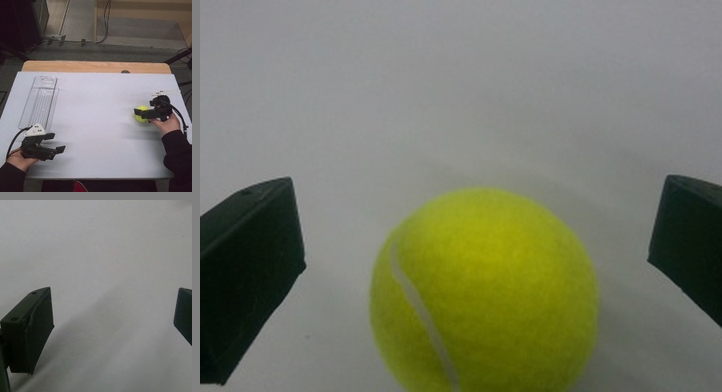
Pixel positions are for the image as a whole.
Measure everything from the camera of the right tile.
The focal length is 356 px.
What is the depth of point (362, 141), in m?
0.189
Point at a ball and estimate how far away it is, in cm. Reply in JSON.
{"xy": [484, 286], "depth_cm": 8.1}
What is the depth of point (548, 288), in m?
0.084
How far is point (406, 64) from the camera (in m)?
0.207
